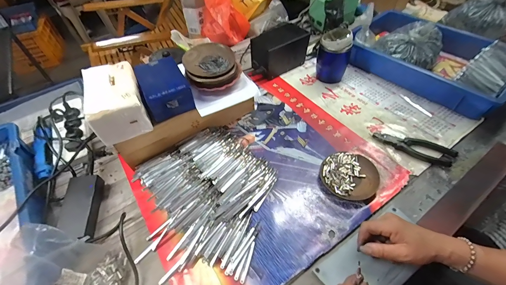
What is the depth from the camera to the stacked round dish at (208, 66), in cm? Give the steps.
Edge pixels: (183, 66), (240, 66)
Real span across the view ≈ 13.3 cm
Span in pixels = 240 - 183 = 57 px
Focal length ≈ 250 px
Depth = focal length × real span / span in pixels = 250 × 13.3 / 57 = 58.3 cm
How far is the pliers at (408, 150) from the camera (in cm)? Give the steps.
Edge pixels: (373, 132), (452, 161)
Real span across the view ≈ 19.4 cm
Span in pixels = √((452 - 373)² + (161 - 132)²) = 84 px
Depth = focal length × real span / span in pixels = 250 × 19.4 / 84 = 57.7 cm
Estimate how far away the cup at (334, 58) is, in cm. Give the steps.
Edge pixels: (339, 27), (328, 83)
Real span across the view ≈ 16.8 cm
Span in pixels = √((339 - 328)² + (83 - 27)²) = 57 px
Depth = focal length × real span / span in pixels = 250 × 16.8 / 57 = 73.7 cm
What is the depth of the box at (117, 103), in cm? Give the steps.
Edge pixels: (99, 65), (125, 141)
Real span across the view ≈ 16.5 cm
Span in pixels = √((125 - 99)² + (141 - 65)²) = 80 px
Depth = focal length × real span / span in pixels = 250 × 16.5 / 80 = 51.6 cm
